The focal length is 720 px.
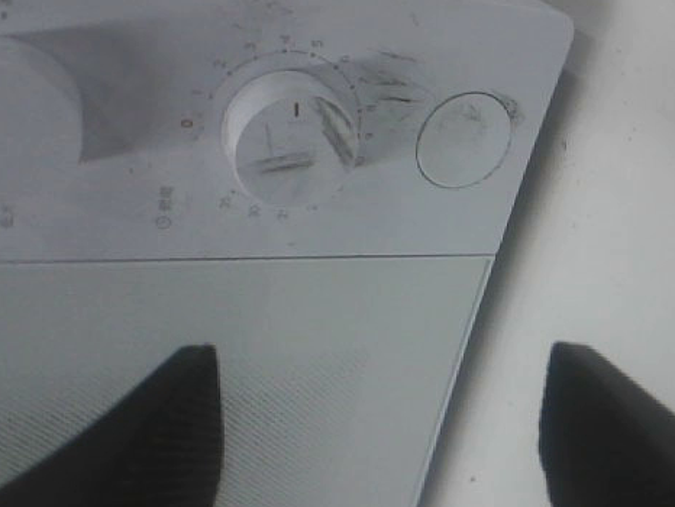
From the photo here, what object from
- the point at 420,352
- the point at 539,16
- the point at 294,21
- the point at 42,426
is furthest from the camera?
the point at 420,352

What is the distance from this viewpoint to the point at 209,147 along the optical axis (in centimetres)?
21.3

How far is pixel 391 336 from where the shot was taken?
281 mm

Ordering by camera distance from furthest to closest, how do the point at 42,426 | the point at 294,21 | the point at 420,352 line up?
the point at 420,352 → the point at 42,426 → the point at 294,21

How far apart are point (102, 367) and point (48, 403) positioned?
0.068 ft

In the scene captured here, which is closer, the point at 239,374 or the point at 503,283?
the point at 239,374

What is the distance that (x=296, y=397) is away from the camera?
0.282 m

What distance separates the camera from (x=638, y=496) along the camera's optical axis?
0.085 metres

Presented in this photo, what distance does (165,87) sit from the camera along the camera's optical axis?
0.200 m

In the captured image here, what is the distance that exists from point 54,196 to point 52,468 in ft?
0.456

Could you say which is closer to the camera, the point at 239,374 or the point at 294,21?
the point at 294,21

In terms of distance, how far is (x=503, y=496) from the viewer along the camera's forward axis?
308 mm

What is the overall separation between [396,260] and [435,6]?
91 mm

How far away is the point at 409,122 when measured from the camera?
22.9 centimetres

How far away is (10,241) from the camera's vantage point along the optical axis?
0.696ft

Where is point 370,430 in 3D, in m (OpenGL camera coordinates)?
(0.014, -0.073, -0.306)

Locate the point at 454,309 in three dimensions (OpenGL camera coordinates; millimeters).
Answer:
(46, -22, -283)

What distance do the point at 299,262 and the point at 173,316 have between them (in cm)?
4.5

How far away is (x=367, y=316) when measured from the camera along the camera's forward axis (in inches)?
10.67

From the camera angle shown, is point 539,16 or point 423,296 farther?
point 423,296

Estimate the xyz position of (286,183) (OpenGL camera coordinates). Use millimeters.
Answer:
(-15, 20, -208)

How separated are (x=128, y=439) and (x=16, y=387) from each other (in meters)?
0.171

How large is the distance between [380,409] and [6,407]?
137 mm
